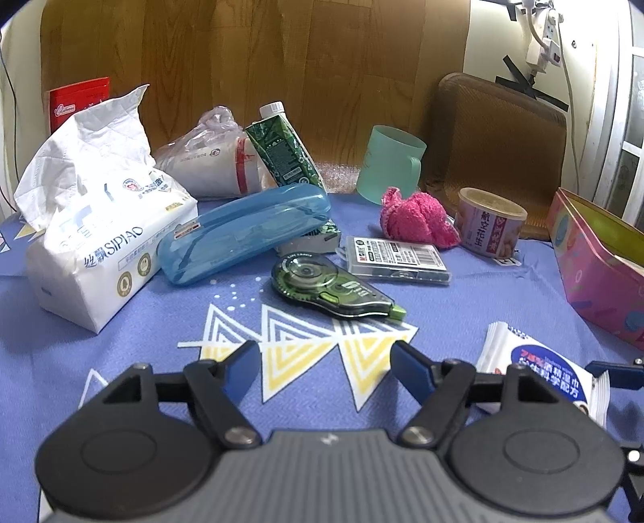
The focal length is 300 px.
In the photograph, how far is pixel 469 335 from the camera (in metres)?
0.189

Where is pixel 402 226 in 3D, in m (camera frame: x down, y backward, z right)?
(-0.047, -0.269, 0.068)

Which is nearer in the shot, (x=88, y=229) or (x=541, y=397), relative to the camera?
(x=541, y=397)

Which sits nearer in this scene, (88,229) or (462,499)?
(462,499)

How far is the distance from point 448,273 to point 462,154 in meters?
0.316

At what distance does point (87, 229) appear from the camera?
0.484 ft

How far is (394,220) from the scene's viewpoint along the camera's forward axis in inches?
10.76

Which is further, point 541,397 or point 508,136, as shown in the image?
point 508,136

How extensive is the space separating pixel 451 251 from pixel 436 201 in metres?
0.054

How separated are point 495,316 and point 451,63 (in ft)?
1.420

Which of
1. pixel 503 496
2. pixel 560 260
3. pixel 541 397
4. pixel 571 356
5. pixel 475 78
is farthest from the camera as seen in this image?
pixel 475 78

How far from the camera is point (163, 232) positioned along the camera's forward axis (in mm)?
207

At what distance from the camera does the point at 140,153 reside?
0.208 m

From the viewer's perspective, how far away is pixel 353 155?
1.515 ft

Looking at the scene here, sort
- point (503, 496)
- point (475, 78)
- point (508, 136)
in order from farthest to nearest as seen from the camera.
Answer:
point (508, 136) → point (475, 78) → point (503, 496)

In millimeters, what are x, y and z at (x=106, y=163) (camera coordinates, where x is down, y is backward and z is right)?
(-87, -171, -172)

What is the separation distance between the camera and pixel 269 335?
0.575 ft

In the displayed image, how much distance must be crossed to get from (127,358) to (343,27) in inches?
19.07

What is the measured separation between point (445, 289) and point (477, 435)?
0.190 m

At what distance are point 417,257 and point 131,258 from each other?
0.224m

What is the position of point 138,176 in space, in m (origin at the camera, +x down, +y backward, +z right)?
(-0.086, -0.207, -0.162)

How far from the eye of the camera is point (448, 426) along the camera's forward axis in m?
0.063

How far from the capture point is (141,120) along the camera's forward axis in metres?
0.365
